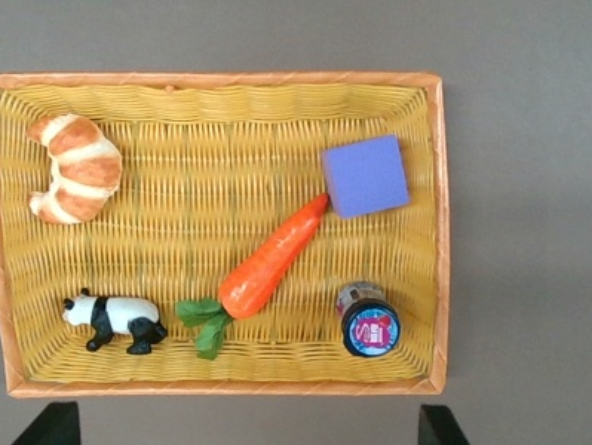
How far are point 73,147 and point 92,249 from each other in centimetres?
10.8

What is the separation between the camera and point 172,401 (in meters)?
0.576

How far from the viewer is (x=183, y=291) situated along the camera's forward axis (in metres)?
0.558

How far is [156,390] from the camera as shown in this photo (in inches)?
19.72

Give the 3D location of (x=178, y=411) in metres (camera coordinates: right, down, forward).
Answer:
(-0.119, 0.191, 0.577)

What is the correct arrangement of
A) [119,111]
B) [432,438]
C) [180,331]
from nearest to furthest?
[432,438] → [119,111] → [180,331]

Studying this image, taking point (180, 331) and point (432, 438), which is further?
point (180, 331)

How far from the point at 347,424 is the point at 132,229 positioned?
11.48 inches

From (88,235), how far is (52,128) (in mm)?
108

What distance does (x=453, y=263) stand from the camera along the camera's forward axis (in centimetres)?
56.9

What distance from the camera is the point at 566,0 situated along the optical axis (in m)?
0.544

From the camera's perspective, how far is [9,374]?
499 mm

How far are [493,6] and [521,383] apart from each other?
37.2 centimetres

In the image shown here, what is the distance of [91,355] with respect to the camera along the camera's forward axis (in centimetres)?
53.7

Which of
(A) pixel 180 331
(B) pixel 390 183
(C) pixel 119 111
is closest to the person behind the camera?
(B) pixel 390 183

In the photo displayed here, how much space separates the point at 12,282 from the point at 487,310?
1.480 feet

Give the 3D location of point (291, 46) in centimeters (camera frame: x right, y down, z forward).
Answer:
(-0.4, -16.5, 54.0)

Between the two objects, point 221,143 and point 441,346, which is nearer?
point 441,346

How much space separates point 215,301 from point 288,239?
0.321 ft

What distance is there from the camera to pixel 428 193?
1.653 ft

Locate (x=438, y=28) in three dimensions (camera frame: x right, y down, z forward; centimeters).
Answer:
(13.4, -18.3, 54.3)

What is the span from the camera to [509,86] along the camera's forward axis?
55.1 centimetres

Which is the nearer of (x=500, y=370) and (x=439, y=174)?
(x=439, y=174)
